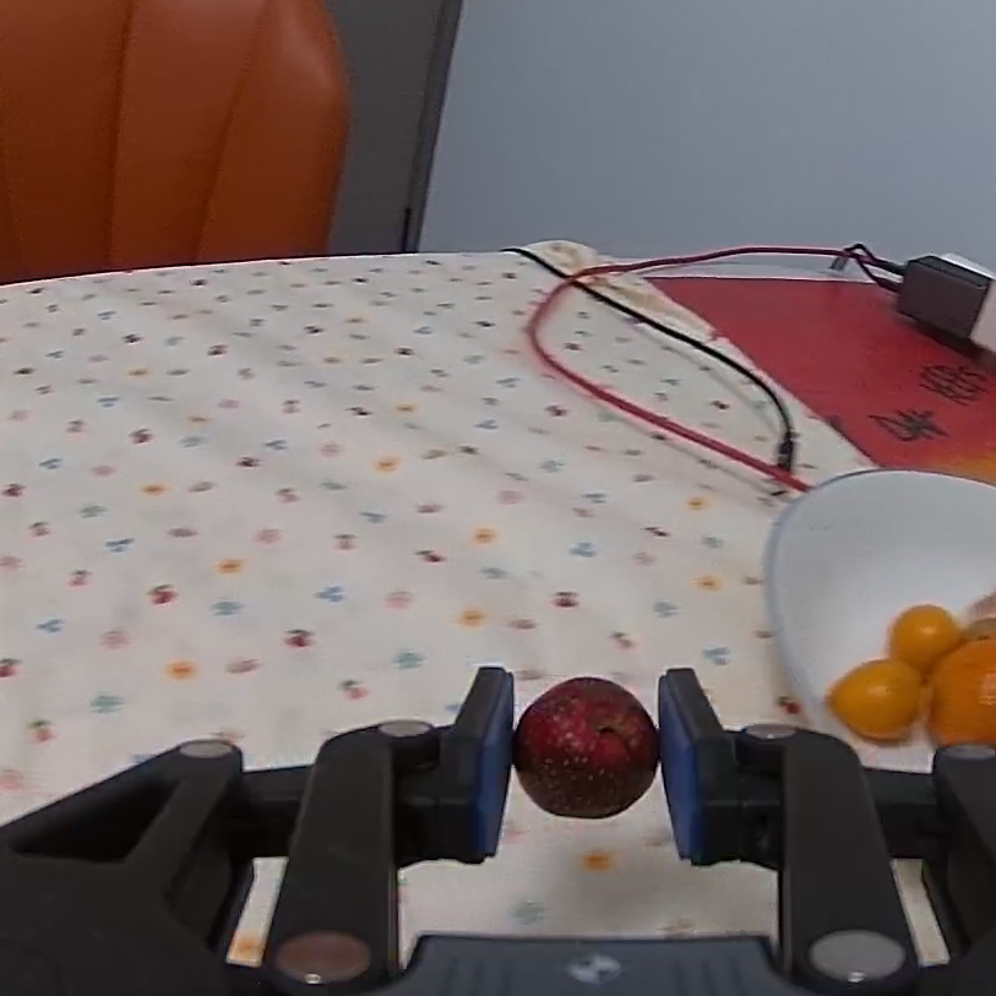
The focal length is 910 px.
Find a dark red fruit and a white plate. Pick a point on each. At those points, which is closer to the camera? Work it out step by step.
Dark red fruit: at (588, 752), depth ~ 13.3 cm
White plate: at (861, 537), depth ~ 32.5 cm
Depths: 13.3 < 32.5
Answer: dark red fruit
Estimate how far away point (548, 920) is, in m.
0.201
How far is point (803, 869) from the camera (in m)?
0.073
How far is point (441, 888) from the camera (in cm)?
20.2
